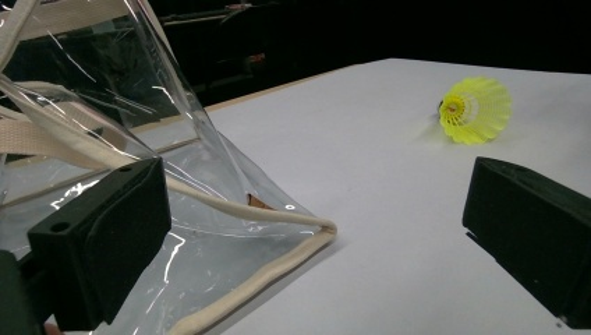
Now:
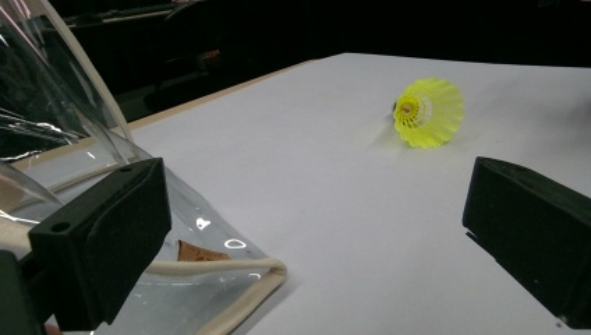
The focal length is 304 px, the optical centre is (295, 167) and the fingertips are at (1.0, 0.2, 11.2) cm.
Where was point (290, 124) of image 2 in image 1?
[337, 118]
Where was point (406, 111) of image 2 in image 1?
[451, 110]
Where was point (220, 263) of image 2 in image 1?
[283, 213]
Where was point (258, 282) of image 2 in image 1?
[311, 237]
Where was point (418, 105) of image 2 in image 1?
[464, 105]
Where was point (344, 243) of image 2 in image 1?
[388, 216]
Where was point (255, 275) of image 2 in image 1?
[308, 233]
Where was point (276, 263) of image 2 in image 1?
[328, 222]
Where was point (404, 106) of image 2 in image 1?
[450, 106]
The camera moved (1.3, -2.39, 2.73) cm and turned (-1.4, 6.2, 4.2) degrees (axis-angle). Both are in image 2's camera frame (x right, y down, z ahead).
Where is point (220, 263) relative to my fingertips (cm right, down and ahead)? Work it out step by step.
Match in image 1: (283, 213)
Lens distortion: small
Without the rotation = (283, 213) rotated by (1.4, -6.2, -4.2) degrees = (253, 208)
Disparity in y = 208 - 263 = -55 px
Pixels from centre = 208 - 167 = 41 px
Depth = (focal length * move down - pixels from centre * move ahead) / disparity = (304 * (-2.39) - 41 * 2.73) / (-55) = (-726.56 - 111.93) / (-55) = -838.49 / (-55) = 15.2 cm
Right of the camera = (x - centre x) * depth / focal length = (220 - 295) * 15.2 / 304 = -3.8 cm
Down from the camera = (y - centre y) * depth / focal length = (263 - 167) * 15.2 / 304 = 4.8 cm
From the fingertips = (right, down, depth) - fingertips = (-3.8, 4.8, 15.2) - (1.0, 0.2, 11.2) = (-4.8, 4.6, 4.0) cm
Would closing now pinch that exact spot? no
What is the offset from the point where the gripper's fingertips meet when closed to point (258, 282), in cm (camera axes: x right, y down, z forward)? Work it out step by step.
Match in image 1: (311, 237)
Lens distortion: small
Without the rotation = (311, 237) rotated by (1.4, -6.2, -4.2) degrees = (283, 229)
Disparity in y = 229 - 282 = -53 px
Pixels from centre = 229 - 167 = 62 px
Depth = (focal length * move down - pixels from centre * move ahead) / disparity = (304 * (-2.39) - 62 * 2.73) / (-53) = (-726.56 - 169.26) / (-53) = -895.82 / (-53) = 16.9 cm
Right of the camera = (x - centre x) * depth / focal length = (258 - 295) * 16.9 / 304 = -2.1 cm
Down from the camera = (y - centre y) * depth / focal length = (282 - 167) * 16.9 / 304 = 6.4 cm
From the fingertips = (right, down, depth) - fingertips = (-2.1, 6.4, 16.9) - (1.0, 0.2, 11.2) = (-3.1, 6.2, 5.7) cm
Would closing now pinch that exact spot? no
